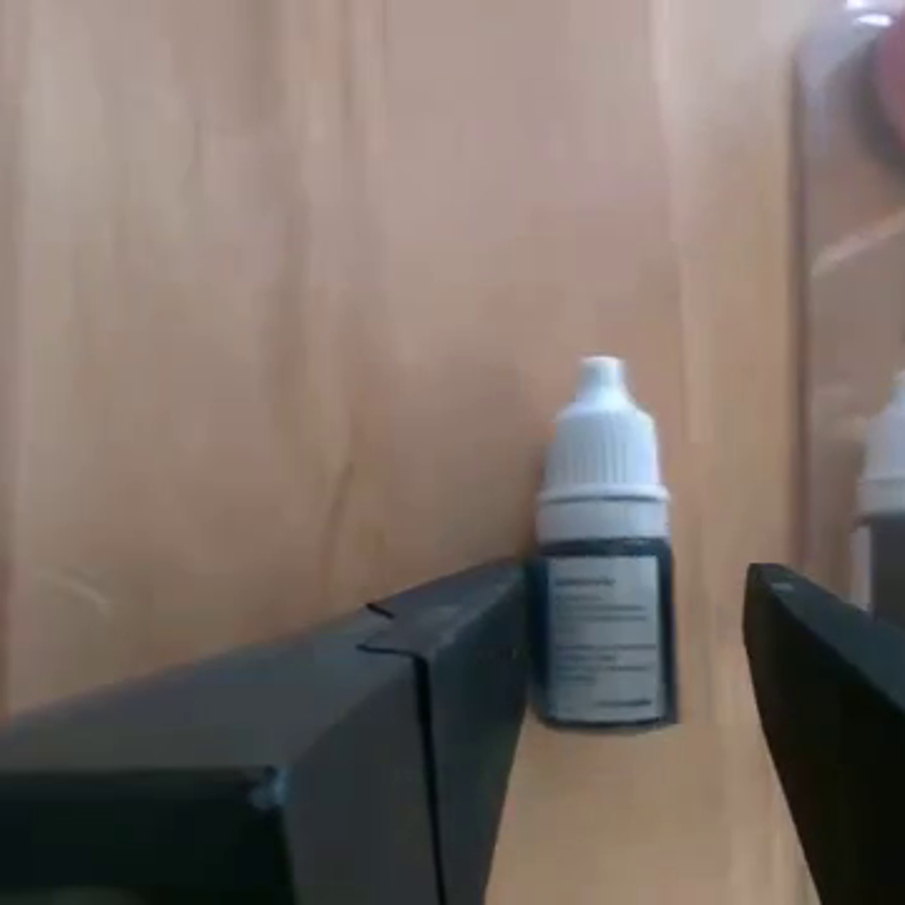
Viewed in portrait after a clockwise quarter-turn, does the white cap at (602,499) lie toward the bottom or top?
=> Bottom
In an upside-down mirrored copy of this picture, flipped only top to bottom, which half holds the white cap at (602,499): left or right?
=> Right
